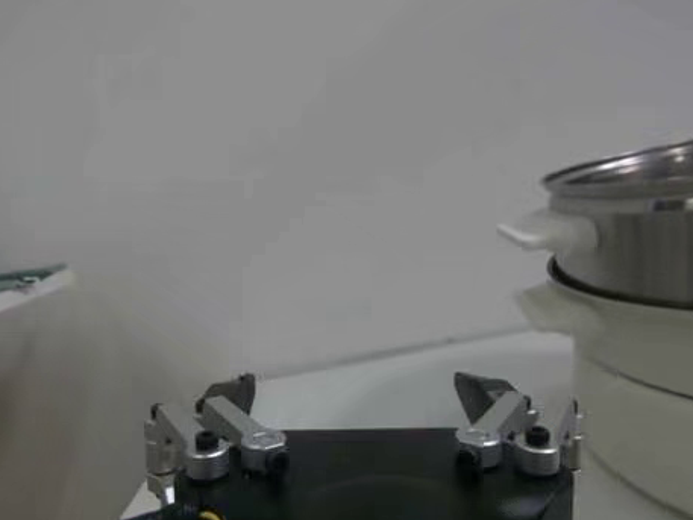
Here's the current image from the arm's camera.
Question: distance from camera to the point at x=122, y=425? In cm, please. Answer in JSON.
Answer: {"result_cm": 71.0}

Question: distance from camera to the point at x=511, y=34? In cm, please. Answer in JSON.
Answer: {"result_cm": 62.0}

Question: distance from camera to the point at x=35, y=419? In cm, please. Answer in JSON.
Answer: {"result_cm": 70.8}

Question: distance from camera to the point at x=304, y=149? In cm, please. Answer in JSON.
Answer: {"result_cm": 64.5}

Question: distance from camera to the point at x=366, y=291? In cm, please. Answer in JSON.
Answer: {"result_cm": 67.7}

